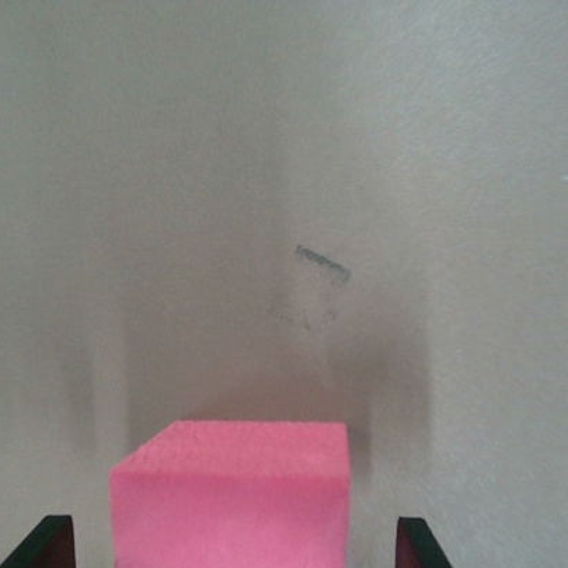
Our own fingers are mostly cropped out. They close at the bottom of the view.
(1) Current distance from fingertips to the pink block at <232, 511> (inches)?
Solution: 1.7 inches in a straight line.
